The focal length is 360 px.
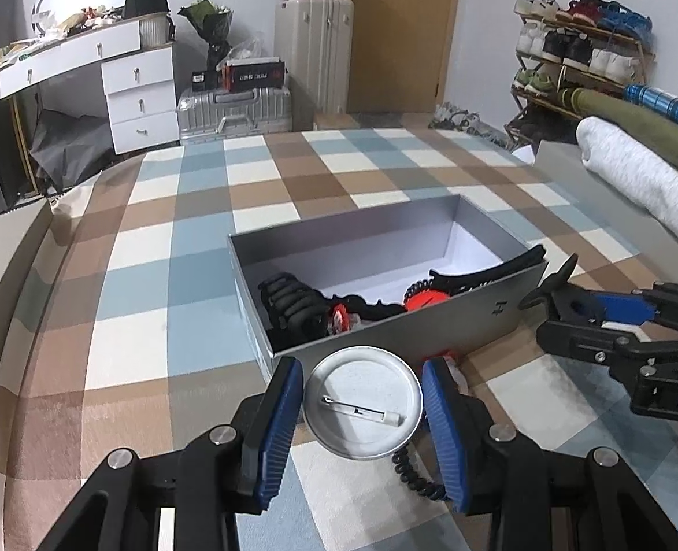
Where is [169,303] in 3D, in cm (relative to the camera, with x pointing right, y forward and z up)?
(-12.8, 24.6, -2.1)

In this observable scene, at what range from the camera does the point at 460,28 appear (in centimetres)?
188.2

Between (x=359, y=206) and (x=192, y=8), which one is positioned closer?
(x=359, y=206)

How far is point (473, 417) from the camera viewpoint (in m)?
0.082

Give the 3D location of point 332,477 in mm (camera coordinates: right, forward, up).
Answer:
(-5, 159, -102)

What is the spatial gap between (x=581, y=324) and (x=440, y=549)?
13.1 cm

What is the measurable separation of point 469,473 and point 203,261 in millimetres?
269

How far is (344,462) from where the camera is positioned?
6.52 inches

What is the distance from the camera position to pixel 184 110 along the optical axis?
1.199 metres

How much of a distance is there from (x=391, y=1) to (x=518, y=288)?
228.7cm

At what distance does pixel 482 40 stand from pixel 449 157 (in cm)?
193.3

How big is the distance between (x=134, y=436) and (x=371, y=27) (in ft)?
7.619

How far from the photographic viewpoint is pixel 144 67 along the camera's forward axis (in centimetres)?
118.1

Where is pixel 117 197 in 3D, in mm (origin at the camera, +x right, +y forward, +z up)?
(-276, 373, 96)

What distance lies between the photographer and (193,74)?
4.116ft

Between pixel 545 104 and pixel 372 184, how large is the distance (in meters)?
1.437

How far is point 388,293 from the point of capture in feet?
0.869

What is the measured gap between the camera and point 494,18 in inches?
62.69

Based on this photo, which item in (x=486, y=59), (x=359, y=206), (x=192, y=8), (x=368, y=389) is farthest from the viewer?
(x=486, y=59)

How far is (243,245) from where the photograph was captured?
21.4cm

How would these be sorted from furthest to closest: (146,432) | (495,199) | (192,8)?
1. (192,8)
2. (495,199)
3. (146,432)

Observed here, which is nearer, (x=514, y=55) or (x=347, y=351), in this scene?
(x=347, y=351)
